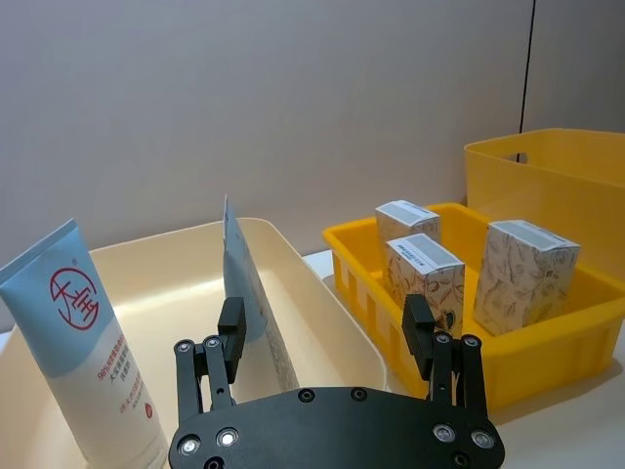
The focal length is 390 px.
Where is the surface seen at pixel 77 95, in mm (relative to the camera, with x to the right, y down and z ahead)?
(-239, -144, 389)

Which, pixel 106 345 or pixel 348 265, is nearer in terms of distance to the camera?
pixel 106 345

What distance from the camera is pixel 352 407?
118 mm

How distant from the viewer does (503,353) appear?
243 mm

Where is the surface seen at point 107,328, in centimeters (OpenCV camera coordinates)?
(-12.8, 5.8, 24.1)

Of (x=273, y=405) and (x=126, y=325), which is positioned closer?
(x=273, y=405)

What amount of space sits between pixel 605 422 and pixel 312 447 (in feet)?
0.905

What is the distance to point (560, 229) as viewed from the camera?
42.6 cm

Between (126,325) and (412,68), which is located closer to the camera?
(126,325)

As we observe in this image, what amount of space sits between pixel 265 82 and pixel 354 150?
0.148 m

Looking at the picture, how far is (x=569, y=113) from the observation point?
0.630 m

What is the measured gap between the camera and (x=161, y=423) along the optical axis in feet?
1.007

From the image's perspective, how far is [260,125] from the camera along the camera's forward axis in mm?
463

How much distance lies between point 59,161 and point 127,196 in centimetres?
7.5

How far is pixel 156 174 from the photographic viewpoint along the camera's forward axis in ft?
1.457

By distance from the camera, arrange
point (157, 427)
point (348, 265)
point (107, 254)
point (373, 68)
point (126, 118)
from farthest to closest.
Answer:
point (373, 68) > point (107, 254) > point (126, 118) > point (348, 265) > point (157, 427)

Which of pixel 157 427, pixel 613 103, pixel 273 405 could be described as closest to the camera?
pixel 273 405

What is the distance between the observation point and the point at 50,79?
37.7 centimetres

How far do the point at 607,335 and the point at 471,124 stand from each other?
37.9 centimetres

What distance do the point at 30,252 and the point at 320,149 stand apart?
1.191 feet

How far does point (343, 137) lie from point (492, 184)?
0.676 feet

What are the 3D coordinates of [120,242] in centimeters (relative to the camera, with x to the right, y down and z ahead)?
(-22.9, 0.8, 45.8)

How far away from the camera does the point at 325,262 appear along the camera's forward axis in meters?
0.531
